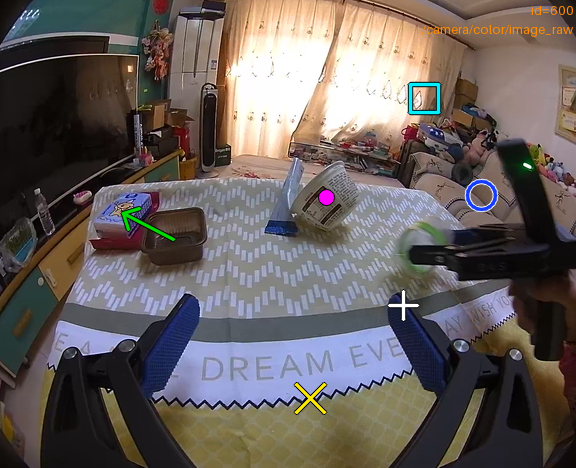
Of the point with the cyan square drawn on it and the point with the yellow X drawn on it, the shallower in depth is the point with the yellow X drawn on it.
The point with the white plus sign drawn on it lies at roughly 9 cm from the camera.
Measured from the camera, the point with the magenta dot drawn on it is 26 cm away.
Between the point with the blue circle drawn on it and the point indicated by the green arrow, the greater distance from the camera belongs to the point with the blue circle drawn on it.
